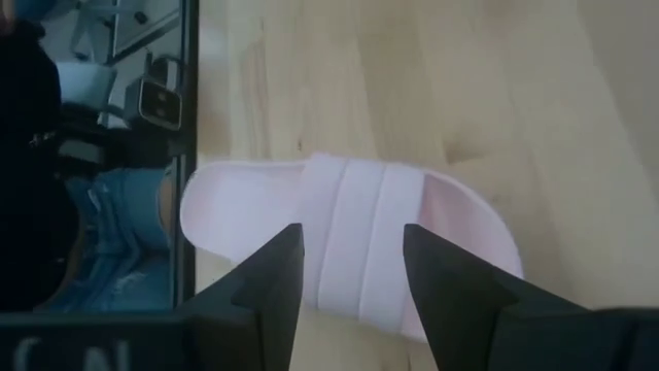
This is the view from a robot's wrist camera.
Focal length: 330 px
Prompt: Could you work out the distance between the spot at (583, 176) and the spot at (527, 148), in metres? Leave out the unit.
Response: 0.032

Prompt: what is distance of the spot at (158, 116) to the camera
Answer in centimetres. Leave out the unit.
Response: 32.2

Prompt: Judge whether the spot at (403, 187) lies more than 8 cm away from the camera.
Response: Yes.

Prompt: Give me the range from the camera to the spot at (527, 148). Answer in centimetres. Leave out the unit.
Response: 20.1

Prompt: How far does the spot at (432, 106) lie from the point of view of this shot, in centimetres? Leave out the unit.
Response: 23.4

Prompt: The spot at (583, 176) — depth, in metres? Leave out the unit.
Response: 0.185

